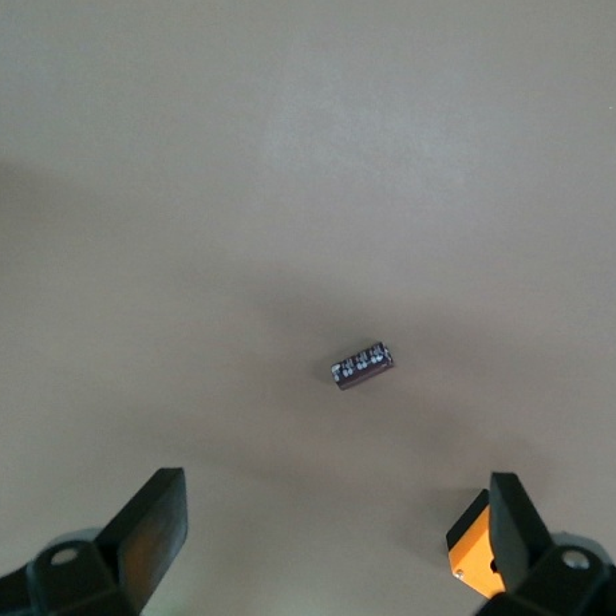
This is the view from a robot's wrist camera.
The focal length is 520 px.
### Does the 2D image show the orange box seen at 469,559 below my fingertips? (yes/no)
Yes.

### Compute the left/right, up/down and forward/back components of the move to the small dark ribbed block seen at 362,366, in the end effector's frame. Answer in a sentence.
The TCP reaches the small dark ribbed block seen at 362,366 after a tool-frame translation of 0.1 centimetres left, 5.7 centimetres down and 37.5 centimetres forward.

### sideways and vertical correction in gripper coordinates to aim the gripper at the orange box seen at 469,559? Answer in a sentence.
The sideways and vertical offset from the gripper's axis to the orange box seen at 469,559 is 11.0 centimetres right and 25.5 centimetres down.

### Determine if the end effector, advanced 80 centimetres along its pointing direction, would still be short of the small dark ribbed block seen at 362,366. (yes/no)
no

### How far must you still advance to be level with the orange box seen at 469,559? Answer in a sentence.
The remaining forward travel before the fingers are even with the orange box seen at 469,559 is 34.4 centimetres.

